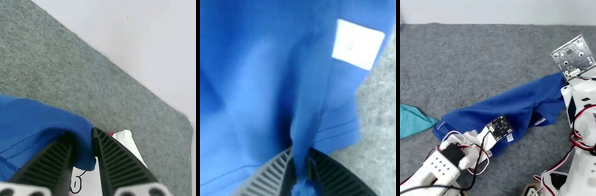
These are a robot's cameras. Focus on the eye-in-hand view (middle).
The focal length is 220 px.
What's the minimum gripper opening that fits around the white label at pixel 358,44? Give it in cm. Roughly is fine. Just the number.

3

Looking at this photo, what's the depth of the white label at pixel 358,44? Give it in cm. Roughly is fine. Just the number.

15

